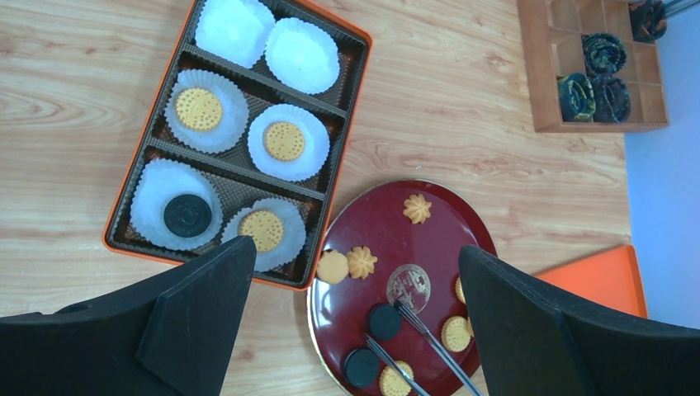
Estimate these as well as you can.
Input: The surface at (x=320, y=193) — depth? Report lengths in centimetres. Reply in plain English.
Output: Roughly 40.5cm from the viewpoint.
Input: For the black cookie located at (x=384, y=320) and the surface at (x=570, y=263), whose distance to the camera is larger? Reply in plain English.
Output: I'd go with the surface at (x=570, y=263).
Input: What's the spatial distance between the orange tray located at (x=352, y=97) and the dark red plate located at (x=437, y=239)? Report lengths in centimetres. Reply in plain English.
Output: 23.5cm or so.
Input: Hey, which is nearer the camera, the orange tray located at (x=352, y=97) or the dark red plate located at (x=437, y=239)? Reply in plain English.
Output: Going with the orange tray.
